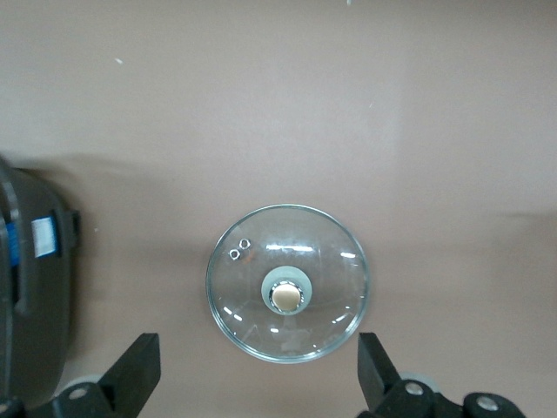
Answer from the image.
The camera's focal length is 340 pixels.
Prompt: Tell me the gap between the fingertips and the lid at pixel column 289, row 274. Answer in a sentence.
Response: Distance from the claw tips to the lid at pixel column 289, row 274 is estimated at 31 cm.

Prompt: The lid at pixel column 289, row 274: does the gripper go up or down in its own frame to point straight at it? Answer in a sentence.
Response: To aim directly at the lid at pixel column 289, row 274, the end effector must shift, in its own frame, down.

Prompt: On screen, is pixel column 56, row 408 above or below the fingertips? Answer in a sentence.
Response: Pixel column 56, row 408 appears below the fingertips in the image.

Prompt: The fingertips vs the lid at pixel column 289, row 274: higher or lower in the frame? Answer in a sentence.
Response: The fingertips are lower in the frame.

